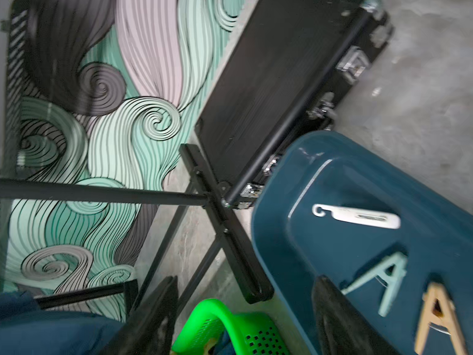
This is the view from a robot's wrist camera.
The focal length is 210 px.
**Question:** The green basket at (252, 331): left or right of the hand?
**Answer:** The green basket at (252, 331)? right.

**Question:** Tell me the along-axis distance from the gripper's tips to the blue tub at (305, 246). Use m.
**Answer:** 0.140 m along the approach axis.

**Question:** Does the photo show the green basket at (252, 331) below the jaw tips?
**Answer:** Yes.

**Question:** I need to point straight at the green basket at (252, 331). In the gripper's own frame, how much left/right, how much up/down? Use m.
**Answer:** Move the gripper 0.013 m to the right and 0.190 m down.

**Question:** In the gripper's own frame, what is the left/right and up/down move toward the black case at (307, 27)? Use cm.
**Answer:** Aligning the claw with the black case at (307, 27) in the gripper's own frame takes 7.9 cm to the right and 12.1 cm up.

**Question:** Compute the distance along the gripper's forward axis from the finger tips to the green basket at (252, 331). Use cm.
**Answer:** The green basket at (252, 331) is 8.1 cm ahead.

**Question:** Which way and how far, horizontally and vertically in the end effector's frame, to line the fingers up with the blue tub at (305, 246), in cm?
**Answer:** The alignment correction needed for the blue tub at (305, 246) in the gripper frame is 8.4 cm to the right and 11.8 cm down.

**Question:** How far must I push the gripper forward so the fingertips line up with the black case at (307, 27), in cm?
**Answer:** Close to 23.6 cm.

